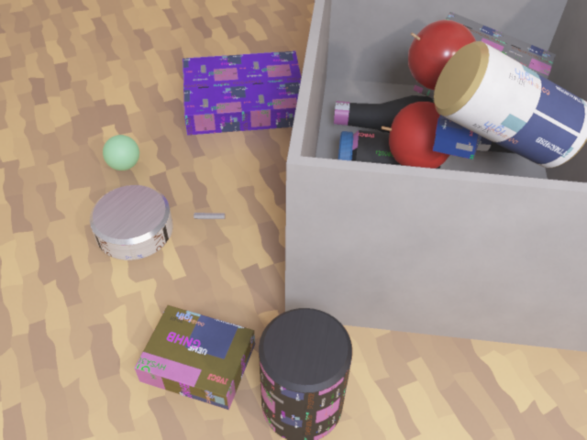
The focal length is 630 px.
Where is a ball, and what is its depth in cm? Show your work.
Position in the image: (121, 152)
Edges: (103, 152), (138, 152)
Apparent size = 138 - 103 = 35 px
Actual size ≈ 4.1 cm
Distance from the camera = focal length * actual size / apparent size = 630 * 4.1 / 35 = 73.8 cm
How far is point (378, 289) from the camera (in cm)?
57.1
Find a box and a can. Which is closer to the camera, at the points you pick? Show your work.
Box: at (196, 357), depth ≈ 56.9 cm
Can: at (131, 222), depth ≈ 66.2 cm
Compare the depths: 56.9 < 66.2
Closer: box
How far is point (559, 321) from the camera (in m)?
0.577
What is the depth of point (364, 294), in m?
0.581
